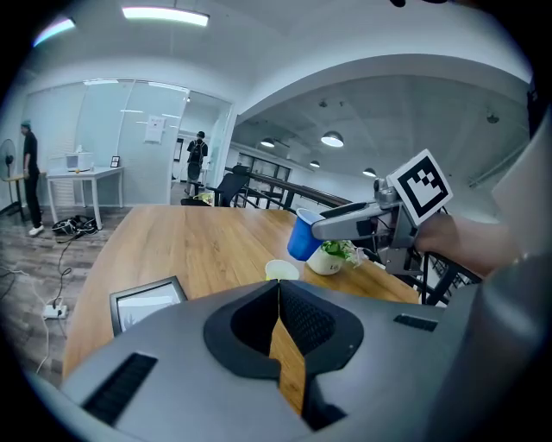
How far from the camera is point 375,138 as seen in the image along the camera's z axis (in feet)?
10.092

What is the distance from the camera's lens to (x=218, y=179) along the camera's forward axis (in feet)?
8.573

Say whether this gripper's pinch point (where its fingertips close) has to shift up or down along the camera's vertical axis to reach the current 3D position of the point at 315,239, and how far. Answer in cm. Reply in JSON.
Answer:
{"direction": "up", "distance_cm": 2.1}

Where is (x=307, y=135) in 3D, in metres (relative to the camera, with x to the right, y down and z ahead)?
(1.240, -3.314, 4.584)

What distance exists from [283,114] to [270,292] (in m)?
4.941

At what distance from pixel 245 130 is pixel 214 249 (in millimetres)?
5630

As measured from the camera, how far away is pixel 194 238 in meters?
0.403

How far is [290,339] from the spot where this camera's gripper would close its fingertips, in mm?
193

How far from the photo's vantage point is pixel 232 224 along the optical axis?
0.583 meters

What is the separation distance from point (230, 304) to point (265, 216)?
75.6 cm

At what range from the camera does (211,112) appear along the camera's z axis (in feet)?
10.873

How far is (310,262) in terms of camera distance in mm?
428

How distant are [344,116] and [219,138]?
3.286m

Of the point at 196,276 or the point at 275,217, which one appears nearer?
the point at 196,276

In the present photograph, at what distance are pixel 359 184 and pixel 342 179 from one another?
0.718 m

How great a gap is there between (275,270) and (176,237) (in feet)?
1.148

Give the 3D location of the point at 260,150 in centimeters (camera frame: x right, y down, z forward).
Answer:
(-65.7, -292.4, 521.5)

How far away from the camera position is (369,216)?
138 millimetres

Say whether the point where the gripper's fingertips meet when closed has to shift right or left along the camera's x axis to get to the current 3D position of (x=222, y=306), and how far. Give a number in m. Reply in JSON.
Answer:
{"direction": "left", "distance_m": 0.038}

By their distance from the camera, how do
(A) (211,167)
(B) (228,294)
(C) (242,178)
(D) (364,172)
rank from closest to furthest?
1. (B) (228,294)
2. (C) (242,178)
3. (A) (211,167)
4. (D) (364,172)

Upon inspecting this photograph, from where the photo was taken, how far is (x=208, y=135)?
3.734 metres

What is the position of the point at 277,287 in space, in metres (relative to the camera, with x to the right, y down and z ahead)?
(0.001, 0.058, 0.101)

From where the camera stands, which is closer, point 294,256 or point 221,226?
point 294,256

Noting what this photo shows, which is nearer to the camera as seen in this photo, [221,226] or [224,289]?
[224,289]

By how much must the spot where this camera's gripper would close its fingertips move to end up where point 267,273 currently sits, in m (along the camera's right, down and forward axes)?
(-0.025, 0.060, 0.147)

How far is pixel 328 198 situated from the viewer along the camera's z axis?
91.5 cm

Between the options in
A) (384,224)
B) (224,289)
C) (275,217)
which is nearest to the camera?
(384,224)
